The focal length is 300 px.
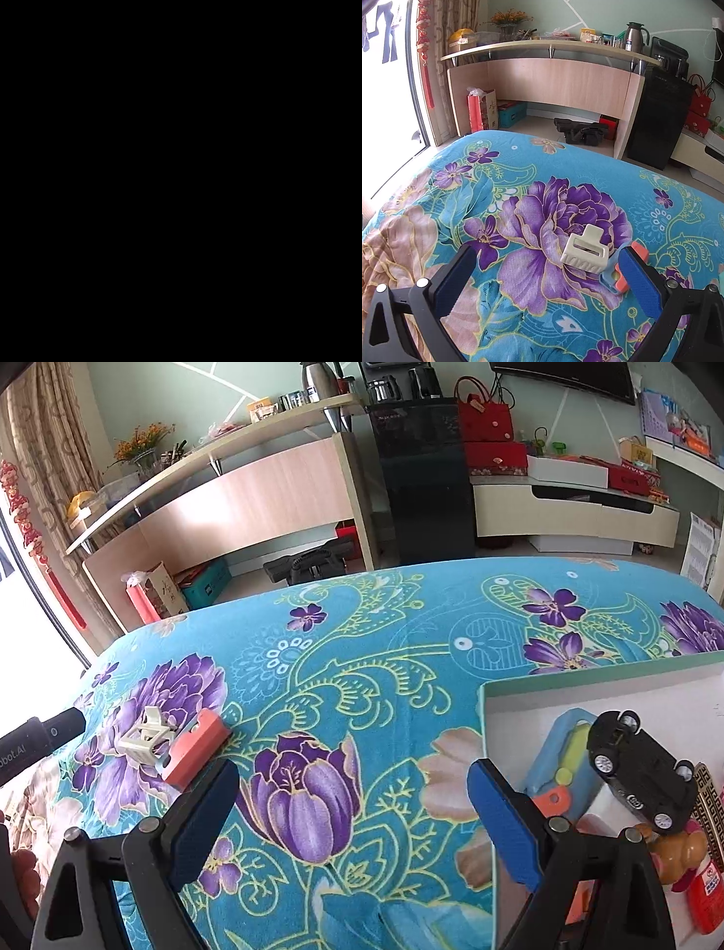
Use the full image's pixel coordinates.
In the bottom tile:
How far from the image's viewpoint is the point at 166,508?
3.874ft

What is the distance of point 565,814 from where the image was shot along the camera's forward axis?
0.349 ft

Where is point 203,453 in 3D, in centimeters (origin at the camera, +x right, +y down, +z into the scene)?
(-46.1, -62.1, 66.3)

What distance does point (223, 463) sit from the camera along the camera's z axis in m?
1.212

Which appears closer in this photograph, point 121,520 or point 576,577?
point 576,577

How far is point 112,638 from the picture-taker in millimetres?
1163

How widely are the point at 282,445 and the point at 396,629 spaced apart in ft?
4.718

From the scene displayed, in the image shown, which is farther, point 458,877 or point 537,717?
point 537,717

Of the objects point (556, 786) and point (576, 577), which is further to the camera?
point (576, 577)

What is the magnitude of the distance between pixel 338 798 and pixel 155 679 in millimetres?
279

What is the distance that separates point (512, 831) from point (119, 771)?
0.324 m

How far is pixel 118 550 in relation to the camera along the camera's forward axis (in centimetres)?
108.1

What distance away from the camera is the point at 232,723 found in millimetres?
229

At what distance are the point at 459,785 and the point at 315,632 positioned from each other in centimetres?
18.9

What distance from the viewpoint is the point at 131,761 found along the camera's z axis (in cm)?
21.7

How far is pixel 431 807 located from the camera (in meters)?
0.151

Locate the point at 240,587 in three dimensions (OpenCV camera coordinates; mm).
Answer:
(-654, -383, 1515)
